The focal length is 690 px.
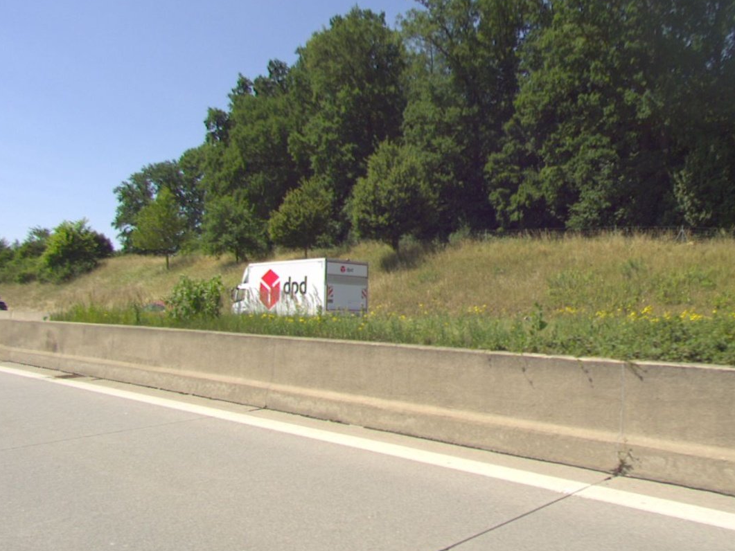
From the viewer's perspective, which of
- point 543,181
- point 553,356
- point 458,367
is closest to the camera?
point 553,356

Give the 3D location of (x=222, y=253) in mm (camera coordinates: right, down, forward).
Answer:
(-13627, -2036, 68679)

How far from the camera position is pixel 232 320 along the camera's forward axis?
11.6m

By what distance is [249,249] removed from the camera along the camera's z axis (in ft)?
229

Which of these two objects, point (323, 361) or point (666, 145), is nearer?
point (323, 361)

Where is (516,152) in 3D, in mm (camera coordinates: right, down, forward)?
(12834, -10273, 58358)

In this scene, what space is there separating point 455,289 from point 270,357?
3301cm

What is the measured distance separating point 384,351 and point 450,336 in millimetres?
795

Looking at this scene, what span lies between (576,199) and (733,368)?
163 ft

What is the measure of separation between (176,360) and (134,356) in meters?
1.45

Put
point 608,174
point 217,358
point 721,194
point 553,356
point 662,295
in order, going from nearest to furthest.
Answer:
point 553,356 → point 217,358 → point 662,295 → point 721,194 → point 608,174

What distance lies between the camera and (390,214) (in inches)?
1957

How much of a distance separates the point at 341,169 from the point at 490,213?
18.9 meters

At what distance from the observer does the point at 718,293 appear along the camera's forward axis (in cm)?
2930

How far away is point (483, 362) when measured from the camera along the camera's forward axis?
259 inches

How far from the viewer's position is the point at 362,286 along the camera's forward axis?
1166 inches

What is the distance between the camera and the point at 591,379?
18.7 feet

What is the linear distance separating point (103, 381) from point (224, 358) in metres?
3.45

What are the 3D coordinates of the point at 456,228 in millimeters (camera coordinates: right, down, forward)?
(8157, -4124, 62170)

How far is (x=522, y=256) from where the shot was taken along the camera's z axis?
42.4 meters

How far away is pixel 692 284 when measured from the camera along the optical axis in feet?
101

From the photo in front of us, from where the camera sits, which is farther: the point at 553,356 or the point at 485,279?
the point at 485,279

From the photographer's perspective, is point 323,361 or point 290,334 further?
point 290,334
